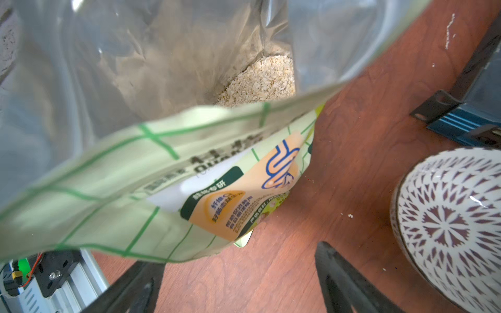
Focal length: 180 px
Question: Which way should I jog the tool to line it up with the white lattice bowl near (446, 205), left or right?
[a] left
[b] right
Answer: b

